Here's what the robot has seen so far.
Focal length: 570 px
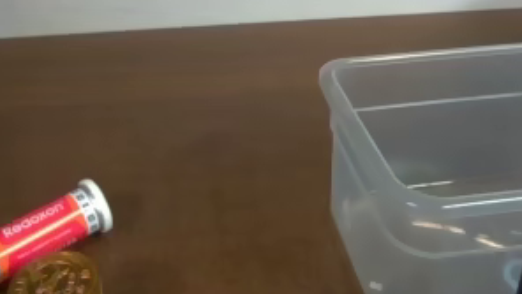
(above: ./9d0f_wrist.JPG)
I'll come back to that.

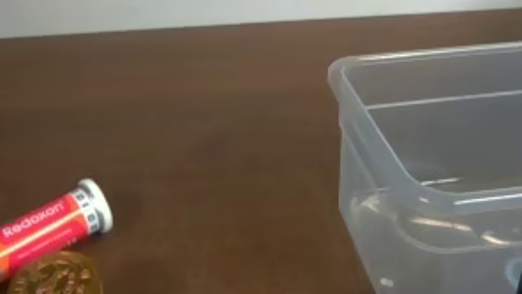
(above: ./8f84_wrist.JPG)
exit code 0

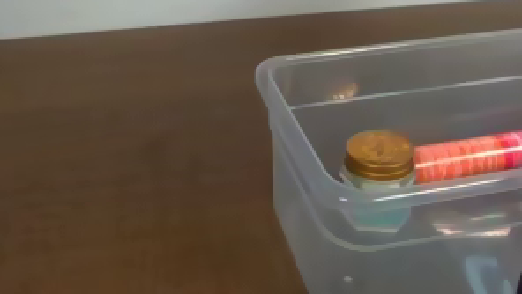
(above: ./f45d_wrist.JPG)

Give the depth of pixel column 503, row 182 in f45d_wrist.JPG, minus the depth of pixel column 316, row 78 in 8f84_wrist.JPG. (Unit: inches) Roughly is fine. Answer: -11 inches.
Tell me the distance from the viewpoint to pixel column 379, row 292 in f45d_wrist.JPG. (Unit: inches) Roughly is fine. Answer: 11 inches.
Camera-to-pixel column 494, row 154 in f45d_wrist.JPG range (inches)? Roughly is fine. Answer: 15 inches.
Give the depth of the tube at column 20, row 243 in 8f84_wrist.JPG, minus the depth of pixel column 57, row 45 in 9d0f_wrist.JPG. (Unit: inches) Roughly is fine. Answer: -10 inches.
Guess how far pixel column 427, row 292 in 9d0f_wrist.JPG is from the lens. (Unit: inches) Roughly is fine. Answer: 10 inches.
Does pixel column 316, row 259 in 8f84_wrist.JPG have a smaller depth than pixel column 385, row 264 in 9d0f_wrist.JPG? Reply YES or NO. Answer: NO.
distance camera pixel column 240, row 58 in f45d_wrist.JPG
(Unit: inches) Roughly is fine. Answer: 21 inches.
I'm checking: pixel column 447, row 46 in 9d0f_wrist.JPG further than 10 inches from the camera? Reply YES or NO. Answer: YES.
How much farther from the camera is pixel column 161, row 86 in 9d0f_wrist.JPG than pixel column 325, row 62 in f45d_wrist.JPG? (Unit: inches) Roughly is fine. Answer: 7 inches.
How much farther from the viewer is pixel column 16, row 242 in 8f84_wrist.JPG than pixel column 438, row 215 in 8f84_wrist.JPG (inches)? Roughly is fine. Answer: 3 inches.
